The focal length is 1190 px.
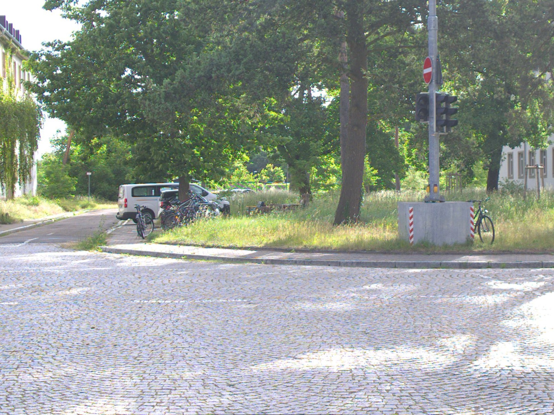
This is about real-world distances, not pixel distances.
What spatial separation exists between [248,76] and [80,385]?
19.9 metres

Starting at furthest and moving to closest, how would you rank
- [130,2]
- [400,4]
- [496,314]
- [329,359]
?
[130,2], [400,4], [496,314], [329,359]

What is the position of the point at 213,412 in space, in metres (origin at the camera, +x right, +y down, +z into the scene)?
(-0.42, 1.36, 7.93)

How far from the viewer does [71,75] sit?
45.3 m

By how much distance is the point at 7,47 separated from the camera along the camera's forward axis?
7771 centimetres

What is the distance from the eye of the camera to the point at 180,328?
12.8 m

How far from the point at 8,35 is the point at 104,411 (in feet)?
239

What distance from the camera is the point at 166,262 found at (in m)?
24.9

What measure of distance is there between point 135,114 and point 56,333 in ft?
111

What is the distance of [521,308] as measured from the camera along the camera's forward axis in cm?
1475

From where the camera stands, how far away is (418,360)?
34.4 feet

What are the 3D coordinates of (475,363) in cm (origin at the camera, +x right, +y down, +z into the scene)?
(172, 134, 1031)

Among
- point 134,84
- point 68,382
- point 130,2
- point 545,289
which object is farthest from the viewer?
point 130,2

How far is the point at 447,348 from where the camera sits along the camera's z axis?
37.1 feet

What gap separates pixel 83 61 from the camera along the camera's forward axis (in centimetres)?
4508

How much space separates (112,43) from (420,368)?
34.2m

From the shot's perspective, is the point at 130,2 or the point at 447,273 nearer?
the point at 447,273

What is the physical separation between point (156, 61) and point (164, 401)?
3498cm

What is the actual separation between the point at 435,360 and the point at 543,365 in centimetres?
94

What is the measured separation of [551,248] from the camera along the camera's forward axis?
2489 cm

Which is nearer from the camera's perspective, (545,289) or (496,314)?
(496,314)

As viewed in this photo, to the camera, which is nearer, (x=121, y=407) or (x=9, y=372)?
(x=121, y=407)

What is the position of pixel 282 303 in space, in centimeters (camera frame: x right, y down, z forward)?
(7, 125, 1553)
